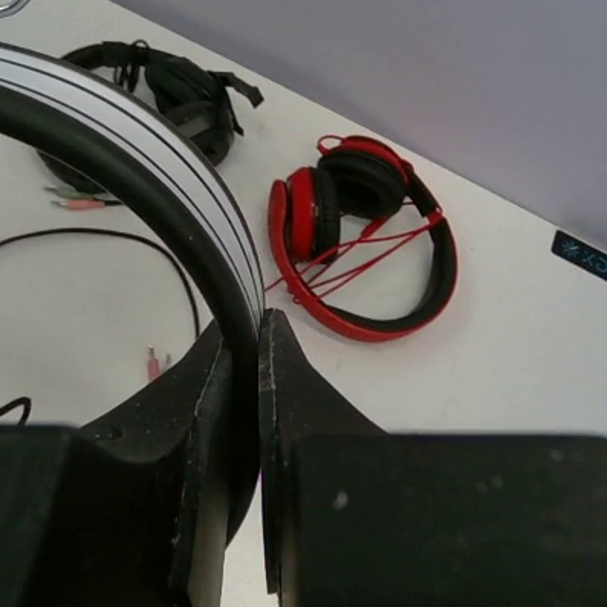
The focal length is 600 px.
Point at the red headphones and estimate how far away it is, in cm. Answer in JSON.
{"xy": [360, 179], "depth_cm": 53.7}
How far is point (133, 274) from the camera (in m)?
0.54
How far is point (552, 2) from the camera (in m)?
0.47
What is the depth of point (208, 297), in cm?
10.8
